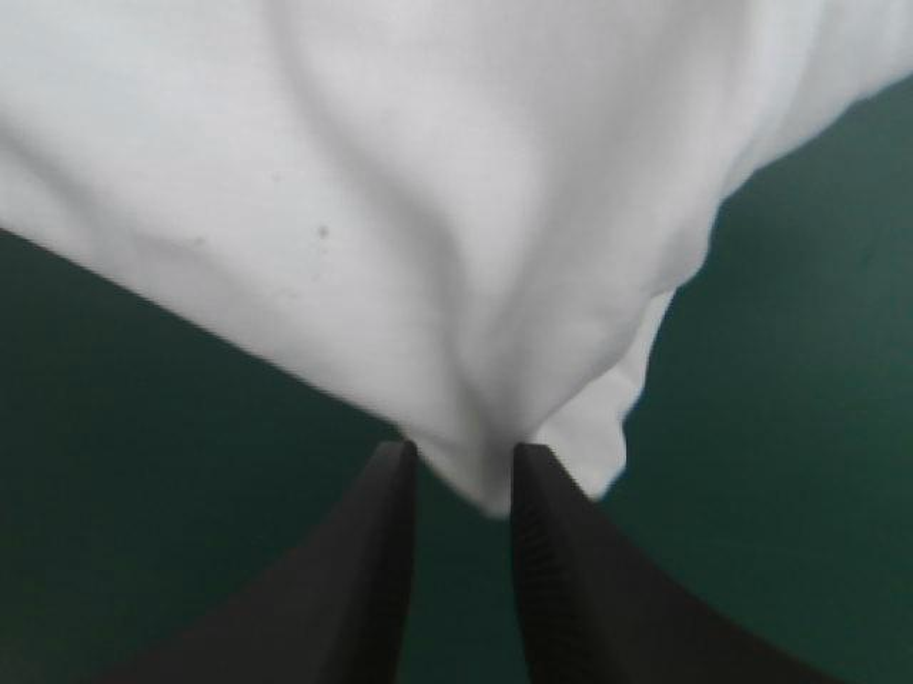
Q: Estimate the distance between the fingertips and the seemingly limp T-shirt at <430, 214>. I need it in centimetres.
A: 6.4
